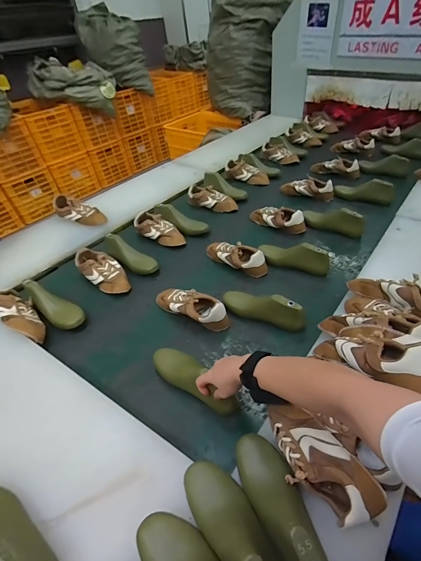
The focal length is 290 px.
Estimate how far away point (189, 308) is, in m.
0.741
